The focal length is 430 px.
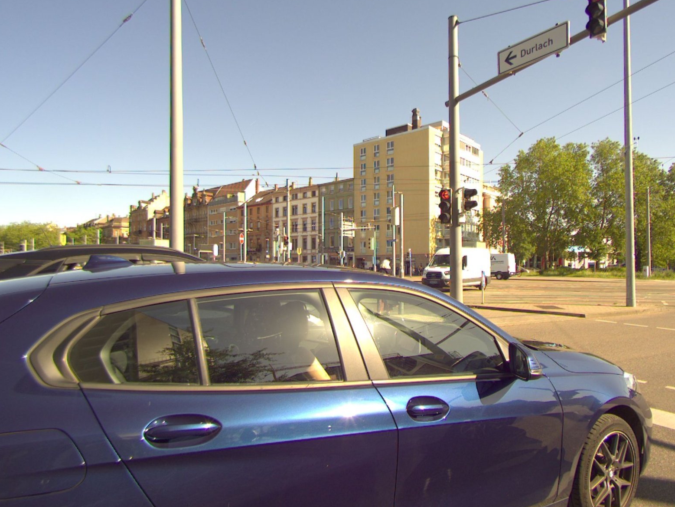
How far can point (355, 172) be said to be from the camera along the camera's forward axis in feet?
256

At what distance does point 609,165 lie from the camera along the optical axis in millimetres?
62317

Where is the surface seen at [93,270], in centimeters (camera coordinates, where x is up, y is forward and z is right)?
(-7, 180, -103)

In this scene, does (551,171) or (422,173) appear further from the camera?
(422,173)

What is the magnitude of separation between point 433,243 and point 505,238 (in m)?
11.0

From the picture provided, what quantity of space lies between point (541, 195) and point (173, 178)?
62.4 metres

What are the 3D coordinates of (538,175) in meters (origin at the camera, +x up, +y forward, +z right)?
(10.77, 61.44, 28.88)

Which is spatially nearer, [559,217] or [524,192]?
[524,192]

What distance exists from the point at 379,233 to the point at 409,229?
6.00 meters

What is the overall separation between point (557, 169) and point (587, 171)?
476 inches

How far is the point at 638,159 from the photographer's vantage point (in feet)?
232

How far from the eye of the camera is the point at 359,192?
79.7 m

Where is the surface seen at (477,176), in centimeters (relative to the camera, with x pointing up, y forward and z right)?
(1360, 7852, 2567)

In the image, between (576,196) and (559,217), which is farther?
(559,217)

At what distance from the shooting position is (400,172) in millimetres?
71362

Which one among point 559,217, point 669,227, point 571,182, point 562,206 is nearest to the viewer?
point 571,182

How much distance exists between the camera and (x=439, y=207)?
33.7ft

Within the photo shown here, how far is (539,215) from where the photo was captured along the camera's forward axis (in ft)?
219

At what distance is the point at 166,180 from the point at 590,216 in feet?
215

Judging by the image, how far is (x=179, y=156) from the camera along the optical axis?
28.3 feet

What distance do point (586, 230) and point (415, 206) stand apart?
2523 cm

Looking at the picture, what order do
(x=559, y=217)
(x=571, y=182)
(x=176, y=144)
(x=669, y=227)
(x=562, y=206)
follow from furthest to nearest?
(x=559, y=217) → (x=562, y=206) → (x=669, y=227) → (x=571, y=182) → (x=176, y=144)

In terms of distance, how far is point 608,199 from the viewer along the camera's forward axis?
6705 cm
